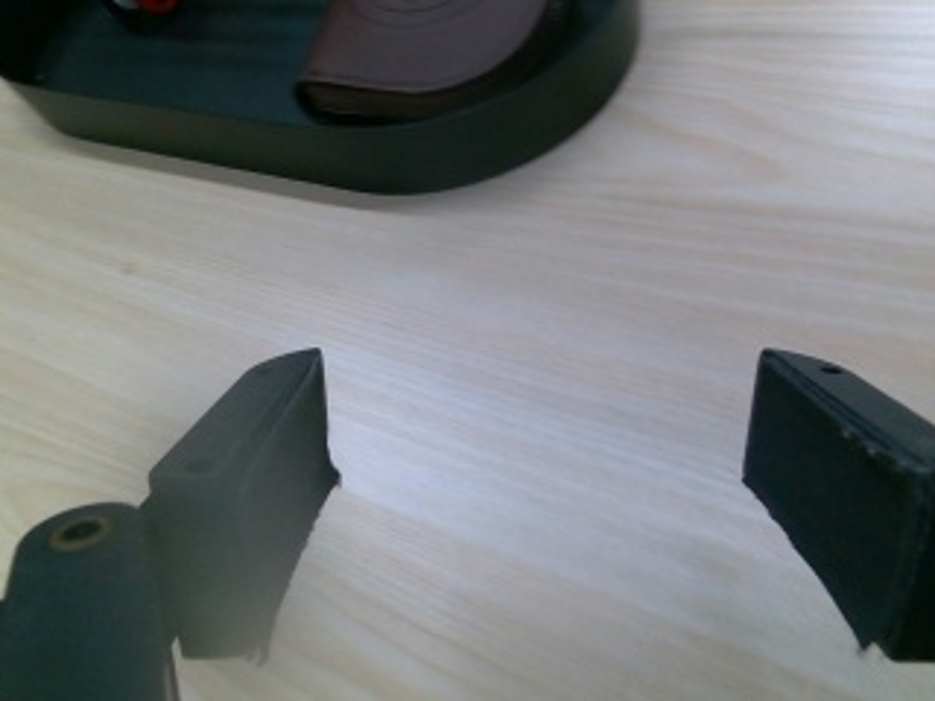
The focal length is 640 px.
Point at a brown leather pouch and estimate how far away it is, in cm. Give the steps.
Location: (375, 65)
Edge pixels: (308, 59), (539, 59)
Apparent size = 539 - 308 = 231 px
Actual size ~ 8.8 cm
Distance = focal length * actual size / apparent size = 640 * 8.8 / 231 = 24.4 cm
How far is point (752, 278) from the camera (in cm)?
17.4
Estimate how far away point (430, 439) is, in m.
0.171
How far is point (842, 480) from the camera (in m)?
0.078
